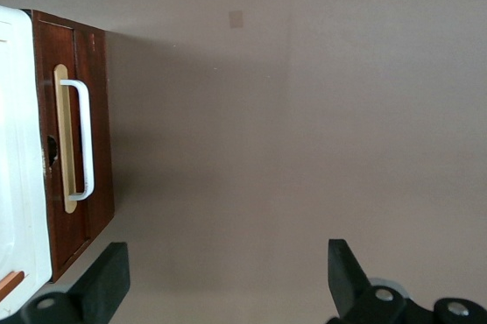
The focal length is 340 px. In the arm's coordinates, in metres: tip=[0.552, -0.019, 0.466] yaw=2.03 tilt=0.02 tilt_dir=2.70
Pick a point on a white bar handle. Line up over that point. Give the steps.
White bar handle: pixel (82, 89)
Spot straight below the gripper: (238, 112)
Offset right in the image ≈ -0.206 m
Offset up in the image ≈ 0.052 m
Image right, in the arm's axes = (cos(yaw), sin(yaw)) = (cos(2.03), sin(2.03)) = (-0.443, 0.896)
Image up, in the arm's axes = (-sin(yaw), cos(yaw)) = (-0.896, -0.443)
Move = offset right · image right + offset up · image up = -0.206 · (-0.443, 0.896) + 0.052 · (-0.896, -0.443) = (0.045, -0.208) m
Target = tip + move = (0.552, -0.019) + (0.045, -0.208) = (0.597, -0.227) m
Distance to move = √(0.045² + (-0.208)²) = 0.213 m
Lined up to begin with (within 0.02 m)? 0.213 ≥ 0.02, so no
